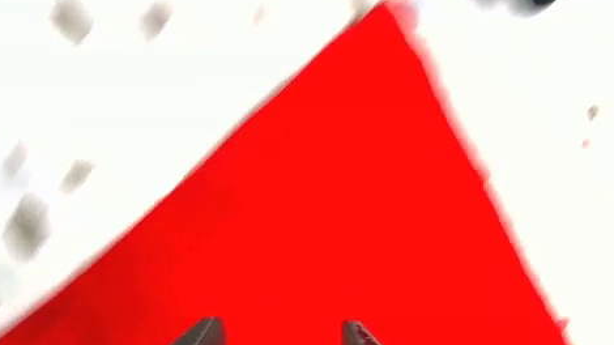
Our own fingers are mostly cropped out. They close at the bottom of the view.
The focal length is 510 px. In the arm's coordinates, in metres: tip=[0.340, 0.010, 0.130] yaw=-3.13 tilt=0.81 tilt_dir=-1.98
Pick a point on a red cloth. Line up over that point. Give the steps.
Red cloth: pixel (342, 207)
Going straight down, the gripper lands at: (196, 270)
Gap right in the image ≈ 0.081 m
Gap up in the image ≈ 0.031 m
Image right, in the arm's axes = (cos(yaw), sin(yaw)) = (cos(-3.13), sin(-3.13)) = (-1.000, -0.012)
Image up, in the arm's axes = (-sin(yaw), cos(yaw)) = (0.012, -1.000)
Move = gap right × image right + gap up × image up = 0.081 × (-1.000, -0.012) + 0.031 × (0.012, -1.000) = (-0.081, -0.032) m
Goal = tip + move = (0.340, 0.010) + (-0.081, -0.032) = (0.259, -0.022) m
Length of the move = √((-0.081)² + (-0.032)²) = 0.087 m
Lined up before moving (within 0.02 m)? 0.087 ≥ 0.02, so no
